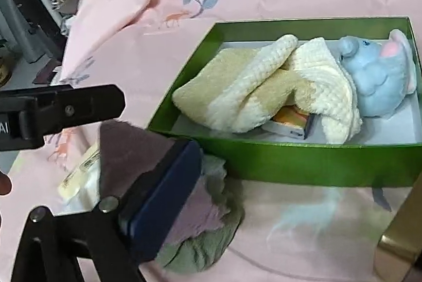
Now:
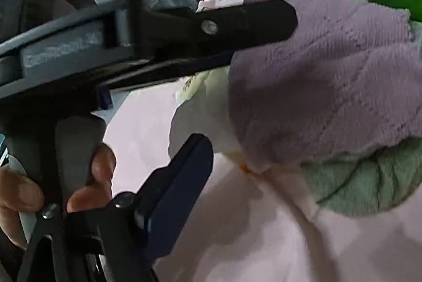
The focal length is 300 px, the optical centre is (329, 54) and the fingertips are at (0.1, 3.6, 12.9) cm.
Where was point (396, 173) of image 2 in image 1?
[204, 249]
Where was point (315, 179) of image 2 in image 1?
[158, 254]
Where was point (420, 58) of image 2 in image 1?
[206, 186]
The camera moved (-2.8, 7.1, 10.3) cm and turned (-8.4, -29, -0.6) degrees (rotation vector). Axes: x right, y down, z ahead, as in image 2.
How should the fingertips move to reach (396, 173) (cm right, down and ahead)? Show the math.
Match in image 1: (204, 249)
Lens distortion: too large to triangulate
Estimated depth ≈ 14.5 cm
Right of the camera ≈ 3.5 cm
Down from the camera ≈ 6.2 cm
From the fingertips = (right, down, depth) − fingertips = (3.5, 6.2, 14.5) − (0.1, 3.6, 12.9) = (3.4, 2.6, 1.6) cm
Between the fingers? no
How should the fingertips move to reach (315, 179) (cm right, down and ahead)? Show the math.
Match in image 1: (158, 254)
Lens distortion: too large to triangulate
Estimated depth ≈ 14.6 cm
Right of the camera ≈ -0.7 cm
Down from the camera ≈ 6.5 cm
From the fingertips = (right, down, depth) − fingertips = (-0.7, 6.5, 14.6) − (0.1, 3.6, 12.9) = (-0.8, 2.9, 1.7) cm
Between the fingers? no
